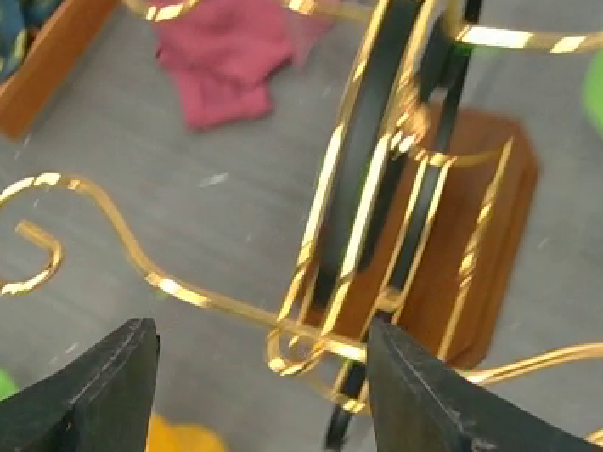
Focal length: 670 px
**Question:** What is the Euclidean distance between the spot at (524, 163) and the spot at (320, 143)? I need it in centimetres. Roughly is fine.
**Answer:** The Euclidean distance from the spot at (524, 163) to the spot at (320, 143) measures 16 centimetres.

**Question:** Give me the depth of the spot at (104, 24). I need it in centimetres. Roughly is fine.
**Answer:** Along the camera's viewing axis, the spot at (104, 24) is 63 centimetres out.

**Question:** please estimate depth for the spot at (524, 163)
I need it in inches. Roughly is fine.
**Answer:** From the viewpoint of this photo, the spot at (524, 163) is 19 inches away.

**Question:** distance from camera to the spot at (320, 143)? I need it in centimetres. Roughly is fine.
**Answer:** The z-distance from the camera to the spot at (320, 143) is 54 centimetres.

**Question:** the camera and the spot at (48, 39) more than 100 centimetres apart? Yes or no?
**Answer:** no

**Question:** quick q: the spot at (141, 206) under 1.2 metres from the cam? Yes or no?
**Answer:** yes

